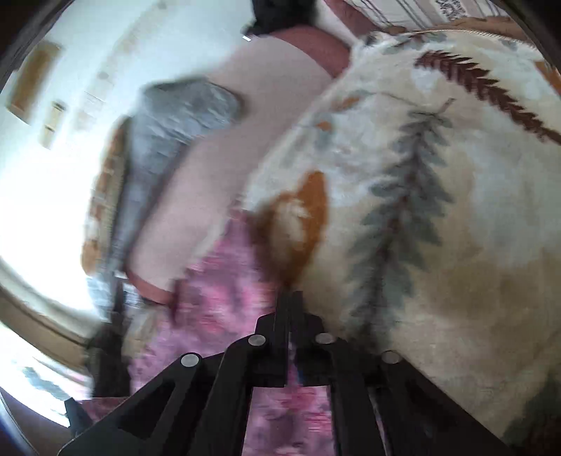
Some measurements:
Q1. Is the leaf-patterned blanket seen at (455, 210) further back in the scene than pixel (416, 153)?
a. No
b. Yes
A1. a.

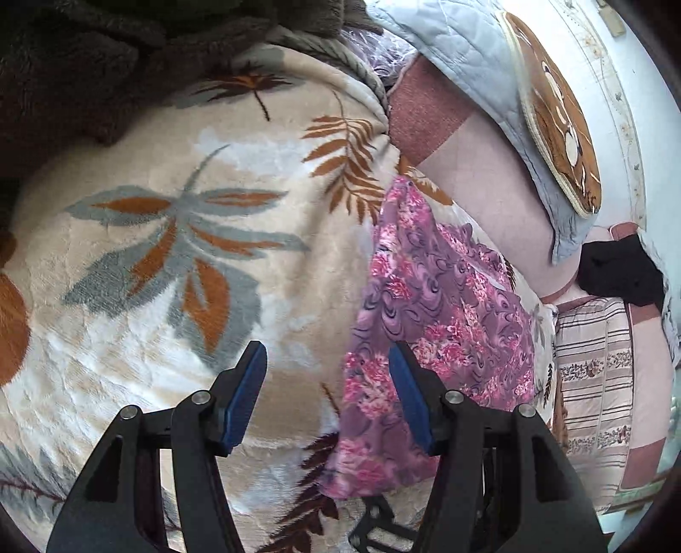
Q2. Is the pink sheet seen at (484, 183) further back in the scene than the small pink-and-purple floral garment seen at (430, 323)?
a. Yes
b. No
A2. a.

